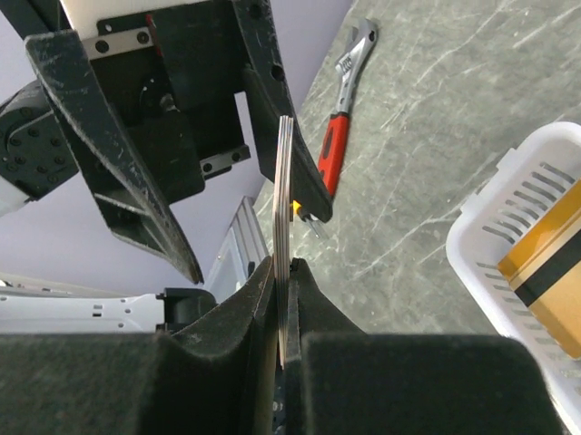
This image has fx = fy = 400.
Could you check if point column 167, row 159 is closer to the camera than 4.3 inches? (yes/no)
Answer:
no
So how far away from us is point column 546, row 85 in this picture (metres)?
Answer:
0.266 metres
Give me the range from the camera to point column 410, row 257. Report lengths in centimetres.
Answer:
34.1 centimetres
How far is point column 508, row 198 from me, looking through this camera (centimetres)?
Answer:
24.0 centimetres
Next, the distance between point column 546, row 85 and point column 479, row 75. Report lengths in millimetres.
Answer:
62 millimetres
